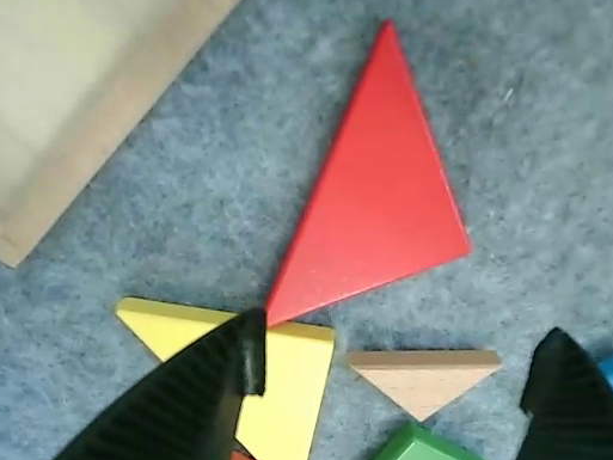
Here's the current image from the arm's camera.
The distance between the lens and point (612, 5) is 140 millimeters.
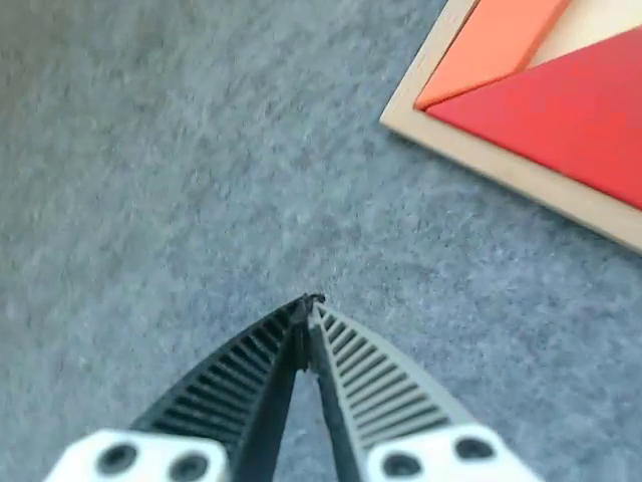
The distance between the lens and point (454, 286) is 155 millimeters.
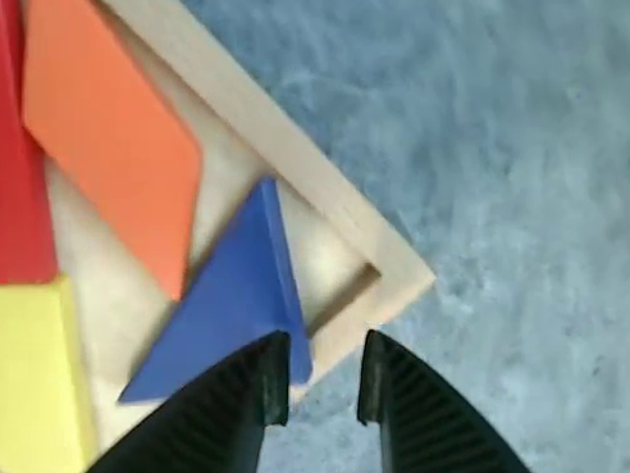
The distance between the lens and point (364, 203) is 130 millimeters.
